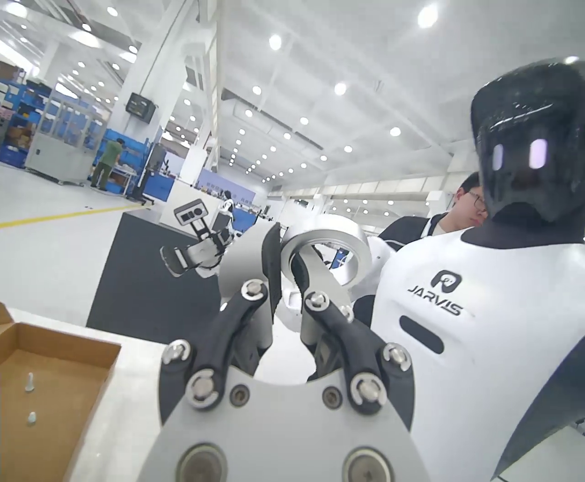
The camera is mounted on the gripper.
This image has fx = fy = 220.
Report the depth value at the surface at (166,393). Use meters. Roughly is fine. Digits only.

0.06

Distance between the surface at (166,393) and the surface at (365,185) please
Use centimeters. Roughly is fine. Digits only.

835

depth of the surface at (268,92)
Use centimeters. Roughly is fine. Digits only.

603

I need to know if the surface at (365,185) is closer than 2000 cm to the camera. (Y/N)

Y

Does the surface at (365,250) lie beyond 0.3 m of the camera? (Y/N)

N

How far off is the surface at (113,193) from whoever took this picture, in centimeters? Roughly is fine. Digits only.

560

